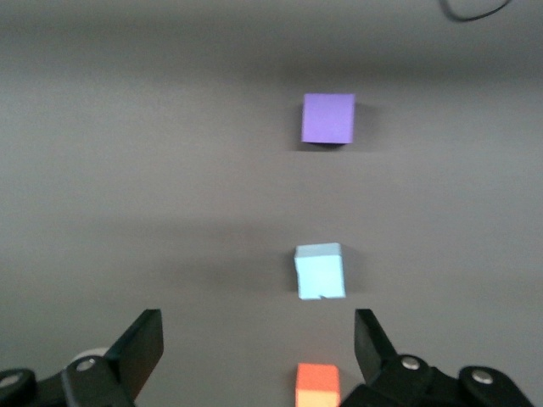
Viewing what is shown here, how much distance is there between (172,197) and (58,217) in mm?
212

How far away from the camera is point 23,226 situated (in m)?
0.565

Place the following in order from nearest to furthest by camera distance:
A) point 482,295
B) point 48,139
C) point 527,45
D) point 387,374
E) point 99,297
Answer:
point 387,374 → point 527,45 → point 482,295 → point 48,139 → point 99,297

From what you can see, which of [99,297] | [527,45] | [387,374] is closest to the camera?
[387,374]

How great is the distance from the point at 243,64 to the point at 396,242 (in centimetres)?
34.4

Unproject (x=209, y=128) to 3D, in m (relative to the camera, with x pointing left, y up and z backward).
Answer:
(0.097, 0.115, -0.494)

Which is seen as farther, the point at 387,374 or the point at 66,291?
the point at 66,291

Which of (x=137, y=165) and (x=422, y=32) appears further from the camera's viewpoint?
(x=137, y=165)

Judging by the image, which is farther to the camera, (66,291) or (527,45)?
(66,291)

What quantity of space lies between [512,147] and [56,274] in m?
0.746

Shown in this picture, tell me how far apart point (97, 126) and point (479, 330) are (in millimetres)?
669

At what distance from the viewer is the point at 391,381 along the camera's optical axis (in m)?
0.096

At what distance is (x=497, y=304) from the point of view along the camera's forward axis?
1.571 feet

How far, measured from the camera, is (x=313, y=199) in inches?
19.30

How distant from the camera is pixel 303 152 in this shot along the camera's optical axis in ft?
1.579

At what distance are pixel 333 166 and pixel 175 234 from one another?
0.271 m

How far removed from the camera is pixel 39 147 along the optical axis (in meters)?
0.537

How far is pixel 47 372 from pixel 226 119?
57.7cm

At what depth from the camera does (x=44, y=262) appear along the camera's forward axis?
0.571 m

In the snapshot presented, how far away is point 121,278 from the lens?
0.556m

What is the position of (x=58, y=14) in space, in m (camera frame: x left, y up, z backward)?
(0.330, 0.291, -0.498)

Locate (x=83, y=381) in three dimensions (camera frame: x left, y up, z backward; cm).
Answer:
(5.7, -5.3, -9.7)

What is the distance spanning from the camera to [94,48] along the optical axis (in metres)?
0.499
